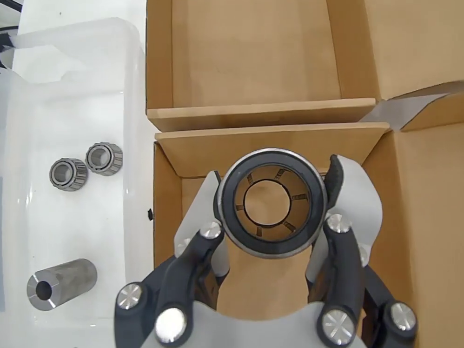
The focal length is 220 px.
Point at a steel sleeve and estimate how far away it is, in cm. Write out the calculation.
Pixel: (63, 283)
Edges: (53, 266), (70, 300)
Apparent span = √((70 − 53)² + (300 − 266)²) = 38 px
Real span ≈ 3.6 cm
Depth = focal length × real span / apparent span = 220 × 3.6 / 38 = 20.8 cm
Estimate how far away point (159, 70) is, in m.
0.225
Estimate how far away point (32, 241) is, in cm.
24.5
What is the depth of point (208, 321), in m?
0.060
